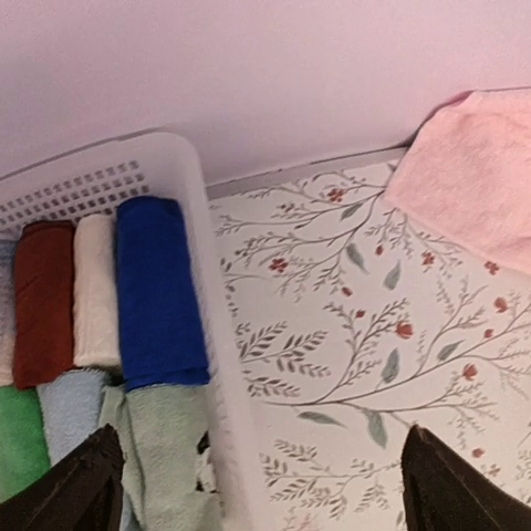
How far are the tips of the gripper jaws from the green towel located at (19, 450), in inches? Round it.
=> 10
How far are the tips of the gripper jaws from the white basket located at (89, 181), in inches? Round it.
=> 11
